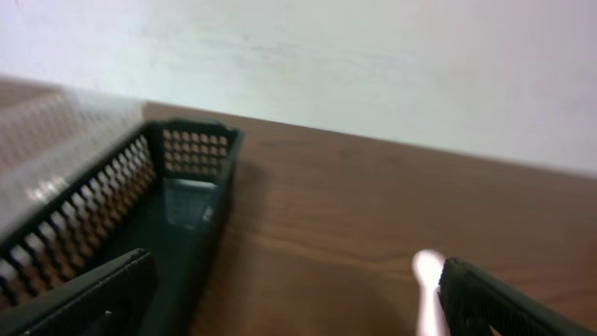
Still short of the black basket at [147, 201] after the jaws advance 200 millimeters straight ahead?
A: Yes
B: No
=> A: Yes
How far do I shift left or right to line up with the black basket at [147, 201]?
A: right 182 millimeters
B: left 182 millimeters
=> B: left 182 millimeters
